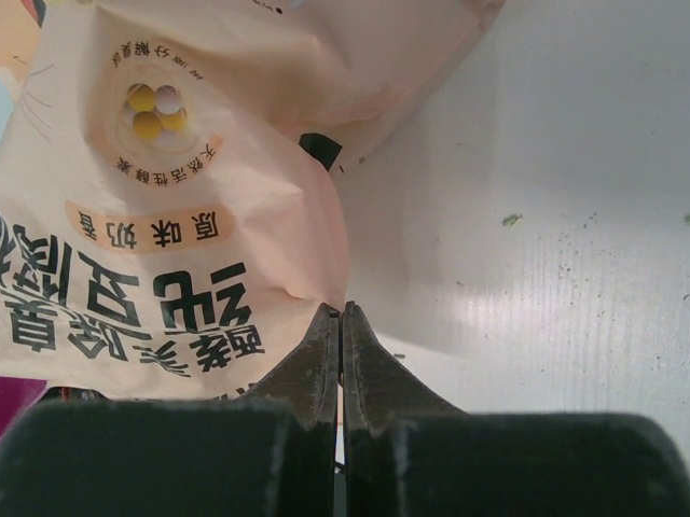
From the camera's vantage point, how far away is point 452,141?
0.19m

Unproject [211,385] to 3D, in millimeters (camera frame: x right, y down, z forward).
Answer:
(-46, 44, 162)

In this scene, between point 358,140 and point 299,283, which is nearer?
point 299,283

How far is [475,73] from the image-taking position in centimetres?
18.0

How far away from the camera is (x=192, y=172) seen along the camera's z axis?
0.446ft

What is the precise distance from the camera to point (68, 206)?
0.14m

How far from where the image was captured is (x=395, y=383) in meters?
0.09

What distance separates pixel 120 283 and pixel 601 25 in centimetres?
17.7

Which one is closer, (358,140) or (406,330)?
(358,140)

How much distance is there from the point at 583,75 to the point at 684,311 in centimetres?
9.0

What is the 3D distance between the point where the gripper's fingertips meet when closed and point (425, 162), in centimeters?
8.8

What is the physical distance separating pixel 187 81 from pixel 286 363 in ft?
0.28

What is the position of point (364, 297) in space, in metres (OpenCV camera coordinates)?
(0.011, 0.021, 0.246)

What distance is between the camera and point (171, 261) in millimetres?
141

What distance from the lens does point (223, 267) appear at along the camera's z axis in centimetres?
14.4

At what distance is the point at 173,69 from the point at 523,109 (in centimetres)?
12.3

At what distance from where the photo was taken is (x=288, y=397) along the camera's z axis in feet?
0.26

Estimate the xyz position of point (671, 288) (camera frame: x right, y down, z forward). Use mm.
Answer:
(115, 11, 163)

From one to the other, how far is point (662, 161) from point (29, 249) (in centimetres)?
21.3

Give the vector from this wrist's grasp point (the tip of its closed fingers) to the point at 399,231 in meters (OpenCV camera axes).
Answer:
(0.027, -0.030, 0.072)

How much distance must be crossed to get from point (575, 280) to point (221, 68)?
14.9 cm

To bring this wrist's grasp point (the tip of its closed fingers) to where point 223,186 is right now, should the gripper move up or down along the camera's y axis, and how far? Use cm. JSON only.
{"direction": "up", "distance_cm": 3.8}

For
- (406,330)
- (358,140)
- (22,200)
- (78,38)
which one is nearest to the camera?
(78,38)

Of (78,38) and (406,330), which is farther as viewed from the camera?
(406,330)

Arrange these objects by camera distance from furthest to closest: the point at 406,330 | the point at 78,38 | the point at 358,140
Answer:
the point at 406,330
the point at 358,140
the point at 78,38

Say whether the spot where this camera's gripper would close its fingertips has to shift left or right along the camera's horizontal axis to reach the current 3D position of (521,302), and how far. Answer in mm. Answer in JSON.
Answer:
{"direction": "right", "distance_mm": 76}

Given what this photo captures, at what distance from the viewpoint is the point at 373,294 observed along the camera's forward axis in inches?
9.54
